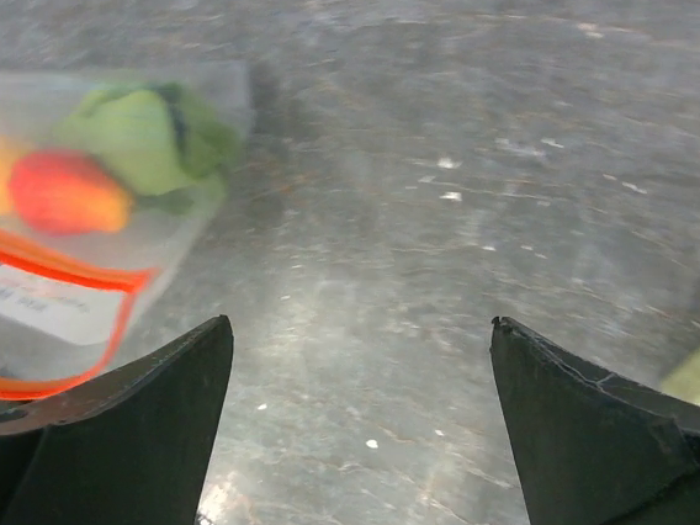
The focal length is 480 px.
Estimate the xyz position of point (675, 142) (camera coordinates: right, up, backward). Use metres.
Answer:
(0.213, 0.079, -0.306)

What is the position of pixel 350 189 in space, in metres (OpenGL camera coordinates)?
(0.001, 0.057, -0.373)

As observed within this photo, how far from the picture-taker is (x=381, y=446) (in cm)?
37.7

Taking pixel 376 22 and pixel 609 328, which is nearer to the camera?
pixel 609 328

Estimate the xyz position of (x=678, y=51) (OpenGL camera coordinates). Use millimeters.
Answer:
(213, 137, -303)

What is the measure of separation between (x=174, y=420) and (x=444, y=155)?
0.292m

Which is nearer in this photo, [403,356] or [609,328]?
[609,328]

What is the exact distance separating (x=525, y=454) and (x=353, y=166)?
11.24 inches

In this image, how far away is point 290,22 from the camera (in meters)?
0.381

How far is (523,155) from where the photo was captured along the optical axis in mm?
335

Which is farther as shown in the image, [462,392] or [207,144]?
[207,144]

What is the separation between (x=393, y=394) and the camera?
37.2 centimetres

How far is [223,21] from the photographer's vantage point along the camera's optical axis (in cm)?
39.8

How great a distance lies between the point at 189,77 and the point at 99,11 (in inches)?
4.43

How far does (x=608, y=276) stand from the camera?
322 millimetres

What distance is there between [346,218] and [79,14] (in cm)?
31.5

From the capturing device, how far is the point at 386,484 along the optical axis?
14.85 inches

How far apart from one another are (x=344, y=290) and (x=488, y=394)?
0.440 ft

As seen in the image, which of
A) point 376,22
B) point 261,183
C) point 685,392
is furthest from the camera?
point 261,183

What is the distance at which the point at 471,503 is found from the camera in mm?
358

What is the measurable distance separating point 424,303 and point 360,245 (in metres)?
0.066

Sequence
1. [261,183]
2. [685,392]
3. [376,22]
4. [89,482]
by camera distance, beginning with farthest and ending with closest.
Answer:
[261,183]
[376,22]
[685,392]
[89,482]

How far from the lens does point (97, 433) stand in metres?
0.075
